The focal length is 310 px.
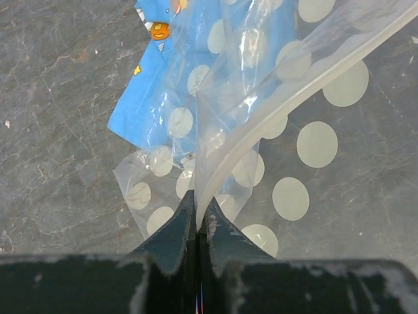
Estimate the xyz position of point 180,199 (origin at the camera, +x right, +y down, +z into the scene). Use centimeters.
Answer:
(-2.7, 4.0, 29.3)

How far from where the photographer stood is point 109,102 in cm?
33.4

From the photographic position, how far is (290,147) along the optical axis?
10.76 inches

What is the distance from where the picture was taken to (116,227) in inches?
12.32

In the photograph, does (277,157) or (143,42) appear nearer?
(277,157)

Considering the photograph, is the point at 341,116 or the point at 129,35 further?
the point at 129,35

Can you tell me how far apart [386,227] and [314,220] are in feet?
0.18

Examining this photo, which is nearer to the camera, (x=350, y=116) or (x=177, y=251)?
(x=177, y=251)

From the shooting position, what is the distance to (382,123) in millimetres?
256

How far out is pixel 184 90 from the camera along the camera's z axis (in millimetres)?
302

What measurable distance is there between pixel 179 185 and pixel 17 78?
0.26 m

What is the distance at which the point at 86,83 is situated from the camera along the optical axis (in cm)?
34.6

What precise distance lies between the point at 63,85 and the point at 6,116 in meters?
0.09

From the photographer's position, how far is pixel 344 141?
0.862ft

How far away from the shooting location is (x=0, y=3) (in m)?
0.40

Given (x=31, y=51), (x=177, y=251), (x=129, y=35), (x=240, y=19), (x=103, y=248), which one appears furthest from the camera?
(x=31, y=51)

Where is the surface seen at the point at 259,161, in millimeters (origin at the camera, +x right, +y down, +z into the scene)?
(45, 4, 279)

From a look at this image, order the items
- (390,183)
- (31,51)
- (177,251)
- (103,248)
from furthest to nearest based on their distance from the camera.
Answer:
1. (31,51)
2. (103,248)
3. (390,183)
4. (177,251)

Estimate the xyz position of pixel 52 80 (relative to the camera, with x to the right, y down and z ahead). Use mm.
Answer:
(-183, -89, 361)

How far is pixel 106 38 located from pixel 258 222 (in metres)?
0.26

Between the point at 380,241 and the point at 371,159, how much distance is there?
0.211 ft

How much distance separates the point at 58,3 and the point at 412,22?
0.38 m

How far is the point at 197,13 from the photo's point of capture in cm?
28.7
